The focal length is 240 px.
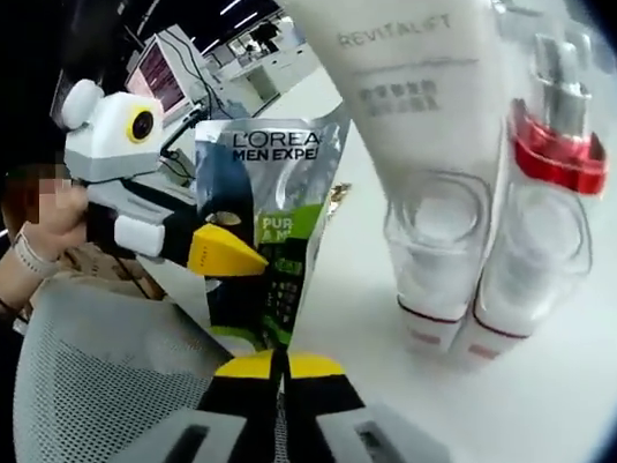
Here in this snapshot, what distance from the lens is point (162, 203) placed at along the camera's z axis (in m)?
0.15

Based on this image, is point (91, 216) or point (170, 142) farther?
point (170, 142)

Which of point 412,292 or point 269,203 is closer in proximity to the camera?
point 412,292

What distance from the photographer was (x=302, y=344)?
0.17 m

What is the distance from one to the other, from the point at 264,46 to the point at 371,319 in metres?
4.14

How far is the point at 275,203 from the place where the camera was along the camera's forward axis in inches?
5.61

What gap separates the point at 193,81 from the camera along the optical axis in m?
3.08

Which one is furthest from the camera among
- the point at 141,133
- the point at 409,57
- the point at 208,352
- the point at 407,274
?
the point at 208,352

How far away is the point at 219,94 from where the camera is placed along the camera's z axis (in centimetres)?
298.8

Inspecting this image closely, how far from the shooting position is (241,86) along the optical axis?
3026mm

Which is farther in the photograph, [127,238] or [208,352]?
[208,352]

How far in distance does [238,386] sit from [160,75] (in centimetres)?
69.3

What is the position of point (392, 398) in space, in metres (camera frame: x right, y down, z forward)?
(0.055, 0.102, 0.118)

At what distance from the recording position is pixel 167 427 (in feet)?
0.14

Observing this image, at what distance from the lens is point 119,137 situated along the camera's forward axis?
0.12 m

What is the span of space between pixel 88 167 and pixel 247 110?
11.909 ft

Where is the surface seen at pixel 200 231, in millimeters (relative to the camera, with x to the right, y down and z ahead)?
(-61, 0, 128)

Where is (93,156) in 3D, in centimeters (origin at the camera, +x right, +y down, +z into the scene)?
(-13.0, -5.0, 10.1)

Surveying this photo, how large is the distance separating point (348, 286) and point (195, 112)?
54.1cm

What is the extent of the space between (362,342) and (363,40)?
164mm

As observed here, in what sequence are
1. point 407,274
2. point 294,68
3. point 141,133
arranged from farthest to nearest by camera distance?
point 294,68, point 141,133, point 407,274

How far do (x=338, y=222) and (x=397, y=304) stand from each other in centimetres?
10.3

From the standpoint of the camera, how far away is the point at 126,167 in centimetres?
13.4
